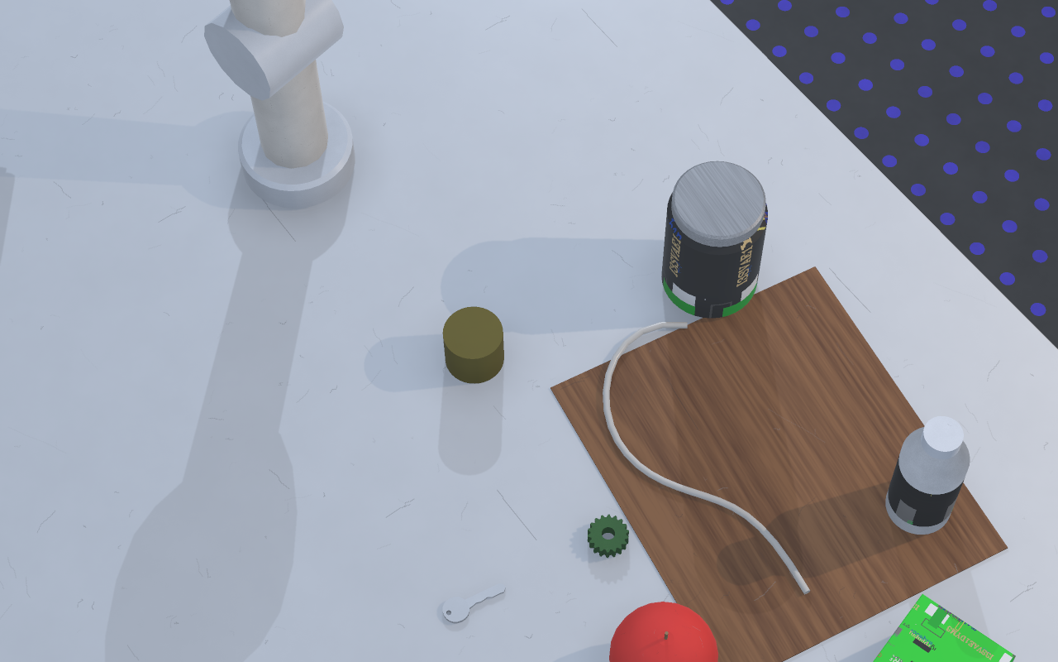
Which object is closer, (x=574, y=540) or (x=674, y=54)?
(x=574, y=540)

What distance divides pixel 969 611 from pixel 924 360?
224 mm

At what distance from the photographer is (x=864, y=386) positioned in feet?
5.624

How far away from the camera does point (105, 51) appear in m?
1.898

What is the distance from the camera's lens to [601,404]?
1.709 m

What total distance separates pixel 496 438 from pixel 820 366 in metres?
0.277

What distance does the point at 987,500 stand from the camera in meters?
1.663

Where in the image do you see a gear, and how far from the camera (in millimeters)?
(603, 543), 1636 millimeters

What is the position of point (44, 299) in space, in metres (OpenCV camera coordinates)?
(-0.414, -0.027, 1.767)

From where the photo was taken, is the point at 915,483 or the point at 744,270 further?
the point at 744,270

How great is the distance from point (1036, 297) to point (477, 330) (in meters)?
1.232

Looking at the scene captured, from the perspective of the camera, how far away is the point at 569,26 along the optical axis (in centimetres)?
190.7

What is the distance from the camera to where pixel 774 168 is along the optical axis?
182.5 centimetres

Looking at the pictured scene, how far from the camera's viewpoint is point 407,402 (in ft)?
5.621

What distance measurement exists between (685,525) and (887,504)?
162 millimetres

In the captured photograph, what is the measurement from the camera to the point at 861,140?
2835mm

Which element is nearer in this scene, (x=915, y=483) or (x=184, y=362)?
(x=915, y=483)

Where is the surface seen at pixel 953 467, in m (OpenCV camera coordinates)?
(0.321, 0.103, 1.565)
